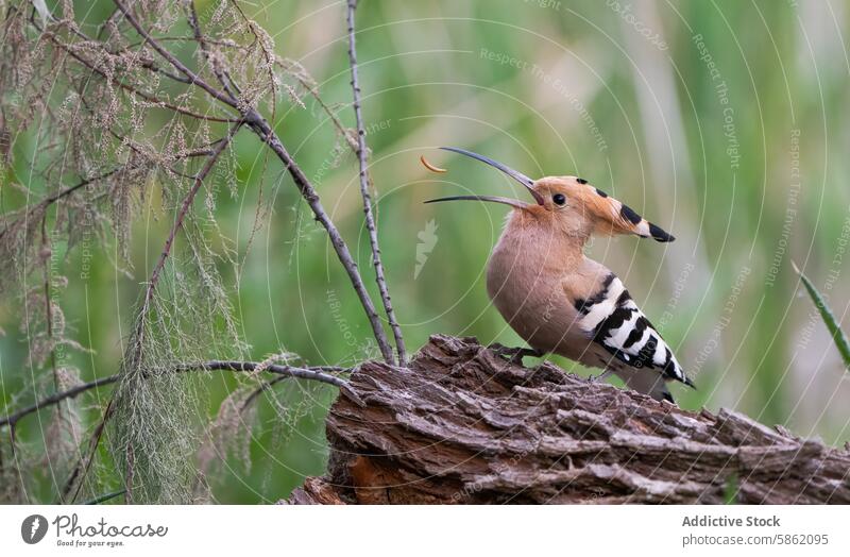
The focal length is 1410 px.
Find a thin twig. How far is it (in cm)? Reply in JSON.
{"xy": [145, 307], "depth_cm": 77.9}
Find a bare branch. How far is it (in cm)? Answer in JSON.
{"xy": [326, 223], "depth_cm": 79.4}
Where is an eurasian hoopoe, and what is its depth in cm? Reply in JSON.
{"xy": [573, 281], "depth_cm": 83.8}
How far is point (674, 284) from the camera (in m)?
0.979
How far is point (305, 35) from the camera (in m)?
0.929
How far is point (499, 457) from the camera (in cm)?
74.2
